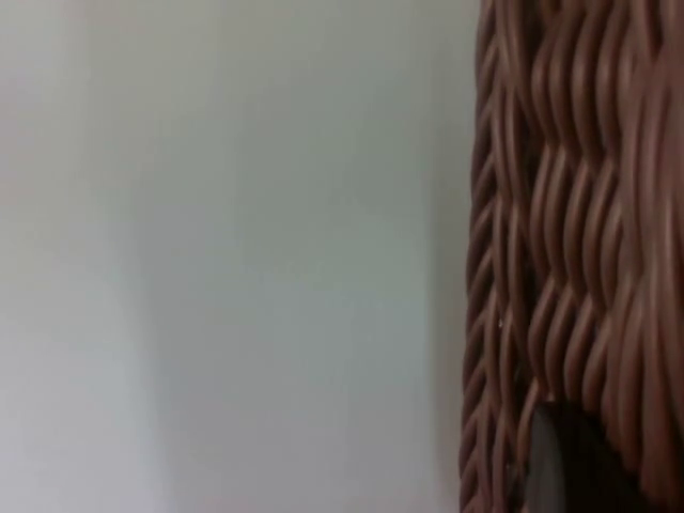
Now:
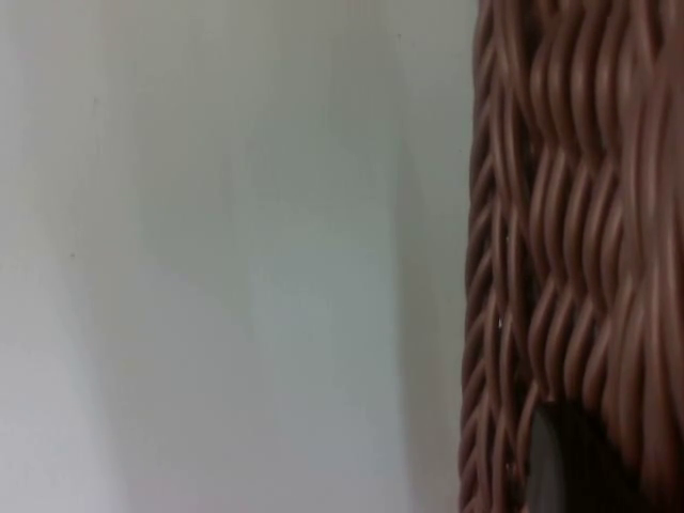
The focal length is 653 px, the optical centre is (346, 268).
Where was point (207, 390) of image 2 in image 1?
[216, 136]
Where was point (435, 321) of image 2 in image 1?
[462, 122]
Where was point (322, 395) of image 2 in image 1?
[334, 174]
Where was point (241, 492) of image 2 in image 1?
[244, 253]
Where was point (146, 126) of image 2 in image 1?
out of view
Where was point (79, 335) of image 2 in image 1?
[91, 44]
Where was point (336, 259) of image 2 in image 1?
[358, 26]
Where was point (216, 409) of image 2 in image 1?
[224, 159]
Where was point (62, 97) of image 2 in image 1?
out of view
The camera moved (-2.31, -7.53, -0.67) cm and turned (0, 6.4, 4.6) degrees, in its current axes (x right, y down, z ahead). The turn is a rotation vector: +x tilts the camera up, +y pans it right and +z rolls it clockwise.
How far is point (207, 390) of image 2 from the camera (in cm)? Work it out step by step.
In image 1: (216, 136)
Lens distortion: small
Corrected for the turn = (216, 136) rotated by (0, -6.4, -4.6) degrees = (128, 146)
Disparity in y = 146 - 390 = -244 px
Pixels from centre = 146 - 268 = -122 px
Depth = (focal length * move down - pixels from centre * move ahead) / disparity = (653 * (-7.53) - (-122) * (-0.67)) / (-244) = (-4917.09 - 81.74) / (-244) = -4998.83 / (-244) = 20.5 cm
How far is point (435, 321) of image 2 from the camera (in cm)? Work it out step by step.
In image 1: (462, 122)
Lens distortion: small
Corrected for the turn = (462, 122) rotated by (0, -6.4, -4.6) degrees = (376, 118)
Disparity in y = 118 - 321 = -203 px
Pixels from centre = 118 - 268 = -150 px
Depth = (focal length * move down - pixels from centre * move ahead) / disparity = (653 * (-7.53) - (-150) * (-0.67)) / (-203) = (-4917.09 - 100.5) / (-203) = -5017.59 / (-203) = 24.7 cm
